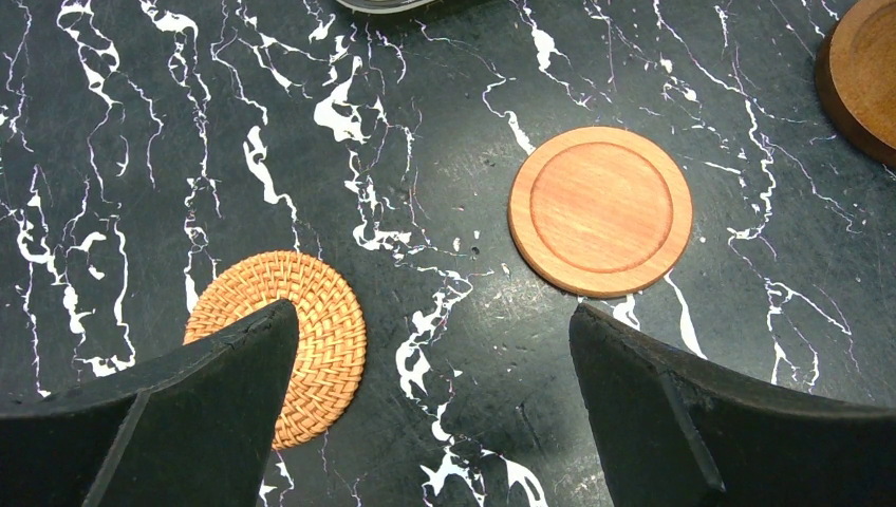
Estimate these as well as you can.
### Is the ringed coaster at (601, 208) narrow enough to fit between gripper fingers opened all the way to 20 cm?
Yes.

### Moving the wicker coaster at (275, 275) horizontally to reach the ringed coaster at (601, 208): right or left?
right

